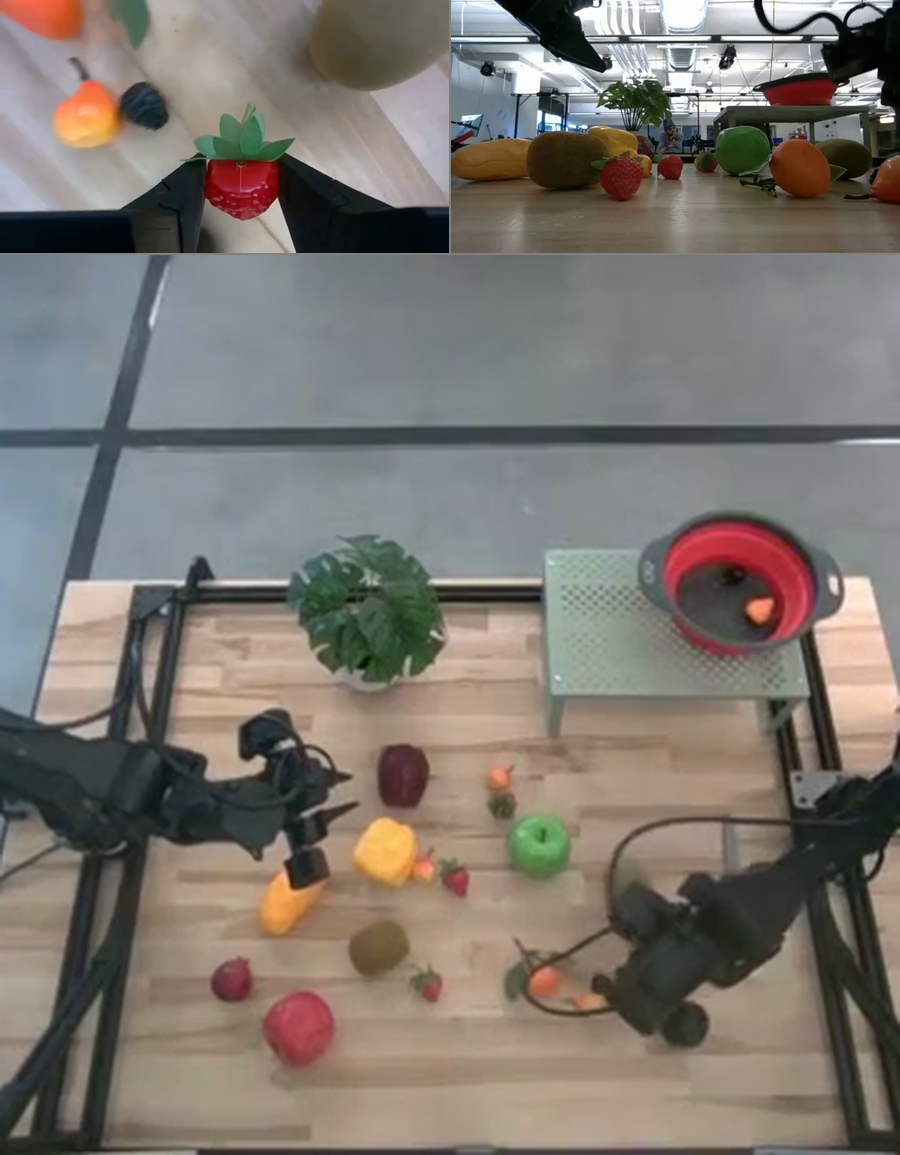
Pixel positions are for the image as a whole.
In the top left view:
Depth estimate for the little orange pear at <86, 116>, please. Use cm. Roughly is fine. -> ~11 centimetres
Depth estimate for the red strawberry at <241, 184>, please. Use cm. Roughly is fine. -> ~9 centimetres
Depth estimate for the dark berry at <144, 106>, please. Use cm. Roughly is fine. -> ~12 centimetres
